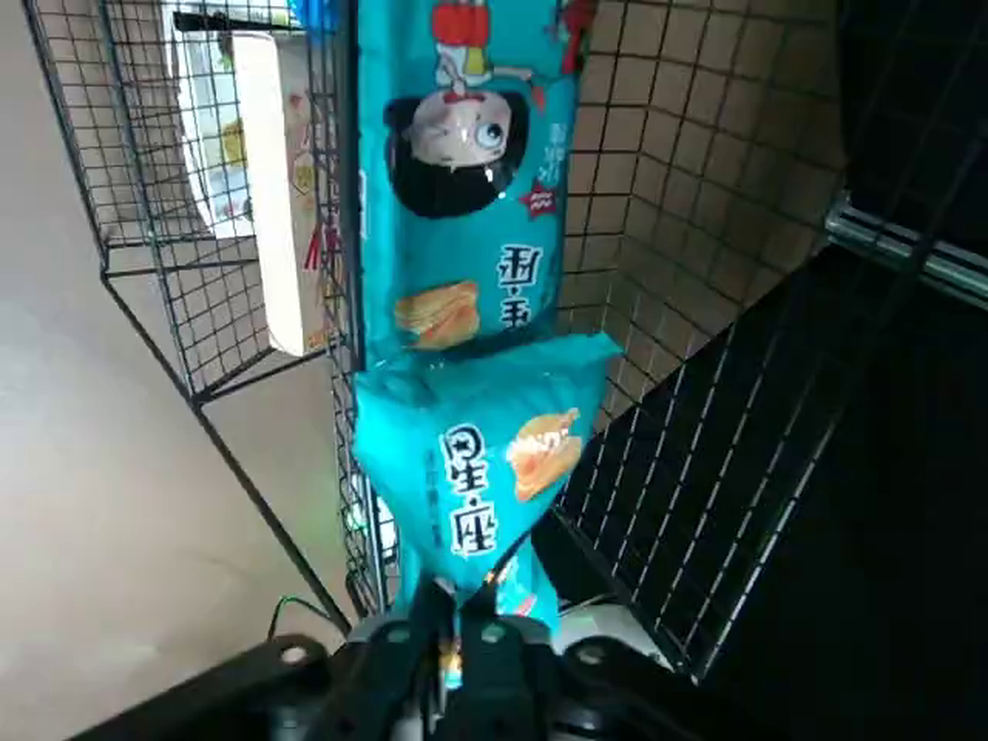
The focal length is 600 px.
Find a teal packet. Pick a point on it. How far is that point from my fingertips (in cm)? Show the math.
Where the fingertips would meet: at (463, 582), depth: about 15.6 cm
Teal packet: at (468, 84), depth: about 12.5 cm
Forward = object depth - fingertip depth = 12.5 - 15.6 = -3.1 cm
Right of the fingertips: about 0.3 cm
Down from the fingertips: about -11.5 cm
Total distance = sqrt(forward^2 + right^2 + down^2) = sqrt((-3.1)^2 + 0.3^2 + (-11.5)^2) = 11.9 cm
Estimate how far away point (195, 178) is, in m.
0.408
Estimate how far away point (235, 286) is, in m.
0.498
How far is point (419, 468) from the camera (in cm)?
12.2
